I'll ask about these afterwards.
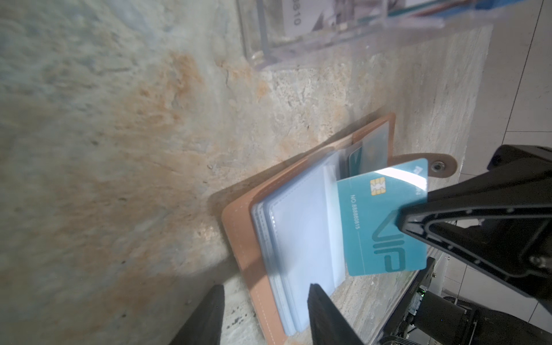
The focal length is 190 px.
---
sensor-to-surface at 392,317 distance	0.304m
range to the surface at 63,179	0.054m
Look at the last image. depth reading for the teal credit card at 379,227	0.138m
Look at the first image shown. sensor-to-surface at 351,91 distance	0.128m
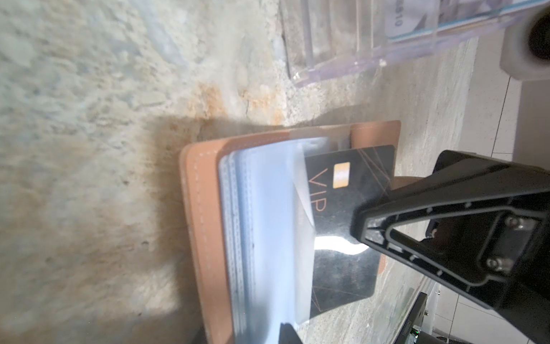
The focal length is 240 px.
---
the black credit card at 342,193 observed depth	0.117m
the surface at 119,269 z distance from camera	0.059m
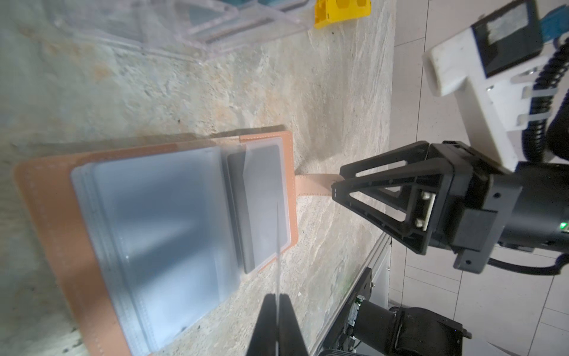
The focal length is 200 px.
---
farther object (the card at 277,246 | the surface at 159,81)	The card at 277,246
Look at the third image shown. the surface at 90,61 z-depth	0.082m
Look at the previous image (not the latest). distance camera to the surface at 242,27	0.082m
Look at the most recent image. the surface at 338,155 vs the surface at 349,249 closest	The surface at 338,155
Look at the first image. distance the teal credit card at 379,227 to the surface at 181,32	0.153m
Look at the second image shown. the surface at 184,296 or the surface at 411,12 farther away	The surface at 411,12
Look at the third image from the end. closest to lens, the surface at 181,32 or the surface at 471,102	The surface at 181,32
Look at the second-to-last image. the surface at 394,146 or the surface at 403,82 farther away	The surface at 403,82
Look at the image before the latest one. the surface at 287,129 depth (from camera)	0.095m
